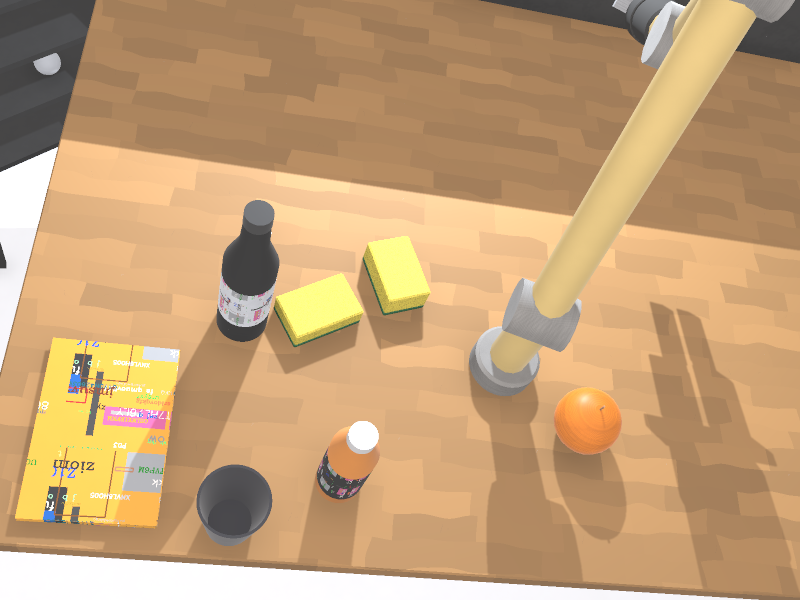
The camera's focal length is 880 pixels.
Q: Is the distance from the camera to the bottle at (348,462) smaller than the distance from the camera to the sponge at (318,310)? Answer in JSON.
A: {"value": true}
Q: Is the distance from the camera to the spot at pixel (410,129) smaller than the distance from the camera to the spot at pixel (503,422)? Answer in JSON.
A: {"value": false}
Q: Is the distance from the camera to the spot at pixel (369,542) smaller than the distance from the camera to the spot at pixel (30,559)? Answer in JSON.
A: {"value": true}
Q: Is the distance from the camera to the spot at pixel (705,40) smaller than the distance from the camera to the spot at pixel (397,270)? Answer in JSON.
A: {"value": true}
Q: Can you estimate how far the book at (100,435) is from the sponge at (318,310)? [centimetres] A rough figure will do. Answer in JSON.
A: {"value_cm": 28}
